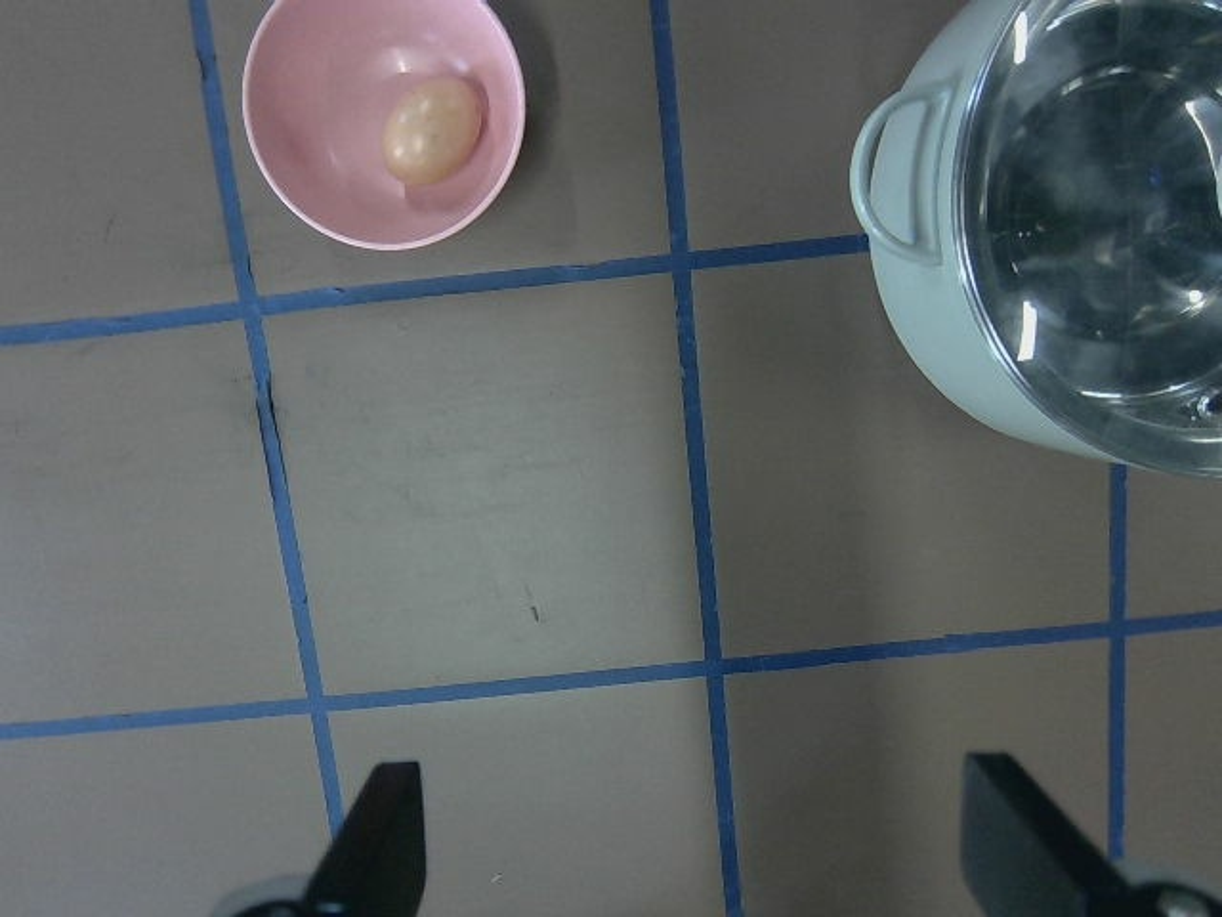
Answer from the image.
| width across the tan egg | 1.7 inches |
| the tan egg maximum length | 2.4 inches |
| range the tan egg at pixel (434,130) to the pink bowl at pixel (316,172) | 2.6 inches |
